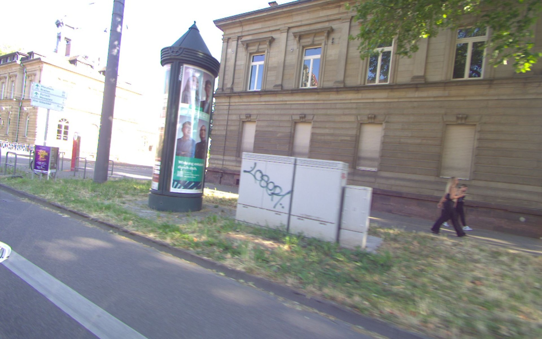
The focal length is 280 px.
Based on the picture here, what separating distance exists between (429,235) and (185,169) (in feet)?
22.6

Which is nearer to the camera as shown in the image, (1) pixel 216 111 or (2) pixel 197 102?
(2) pixel 197 102

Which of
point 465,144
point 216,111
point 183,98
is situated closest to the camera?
point 183,98

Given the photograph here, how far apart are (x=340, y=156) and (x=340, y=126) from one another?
4.65 ft

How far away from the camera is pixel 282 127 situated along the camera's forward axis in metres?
15.0

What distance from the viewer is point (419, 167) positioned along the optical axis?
11.7m

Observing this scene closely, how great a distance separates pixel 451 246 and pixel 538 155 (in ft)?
20.9

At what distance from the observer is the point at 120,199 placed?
8786mm

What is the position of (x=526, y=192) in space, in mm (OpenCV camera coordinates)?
(9110, 526, 9960)

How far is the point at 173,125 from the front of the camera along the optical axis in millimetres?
7636

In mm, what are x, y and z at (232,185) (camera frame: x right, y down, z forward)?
(-2353, 470, 16486)

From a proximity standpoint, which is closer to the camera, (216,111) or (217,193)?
(217,193)

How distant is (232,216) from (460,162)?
9.46m

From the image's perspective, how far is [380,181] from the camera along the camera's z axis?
12.4 meters

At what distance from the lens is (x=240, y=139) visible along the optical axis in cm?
1658

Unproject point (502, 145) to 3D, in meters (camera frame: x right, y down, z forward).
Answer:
(8.55, -1.11, 10.32)

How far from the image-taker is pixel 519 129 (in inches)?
400

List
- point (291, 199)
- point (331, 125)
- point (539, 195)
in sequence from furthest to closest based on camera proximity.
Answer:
point (331, 125) → point (539, 195) → point (291, 199)

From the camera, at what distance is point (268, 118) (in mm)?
15519

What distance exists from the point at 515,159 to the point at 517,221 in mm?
2171

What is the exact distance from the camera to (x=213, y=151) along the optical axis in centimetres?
1746

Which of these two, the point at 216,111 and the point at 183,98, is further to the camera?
the point at 216,111

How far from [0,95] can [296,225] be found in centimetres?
4923
